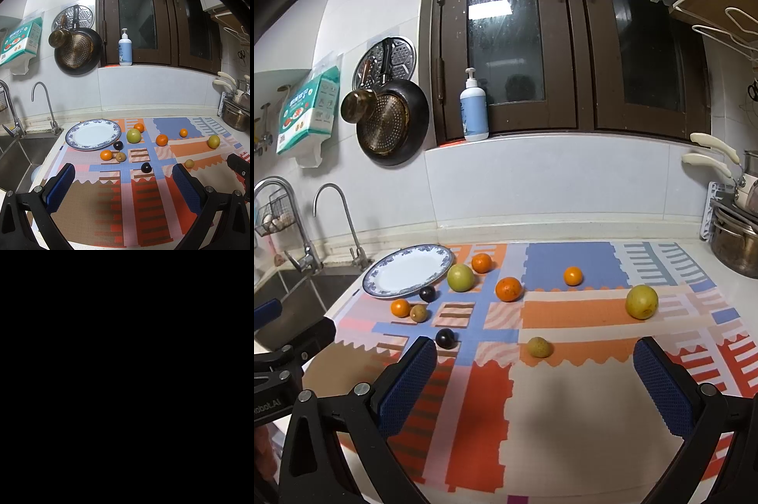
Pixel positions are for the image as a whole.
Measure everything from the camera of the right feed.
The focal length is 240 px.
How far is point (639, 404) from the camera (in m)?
0.207
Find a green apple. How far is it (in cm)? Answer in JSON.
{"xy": [461, 278], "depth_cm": 38.8}
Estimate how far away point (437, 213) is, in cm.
55.9
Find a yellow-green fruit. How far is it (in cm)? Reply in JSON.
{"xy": [642, 302], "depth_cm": 30.0}
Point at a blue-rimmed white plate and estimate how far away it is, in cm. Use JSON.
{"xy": [376, 285], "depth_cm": 42.3}
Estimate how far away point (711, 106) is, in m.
0.413
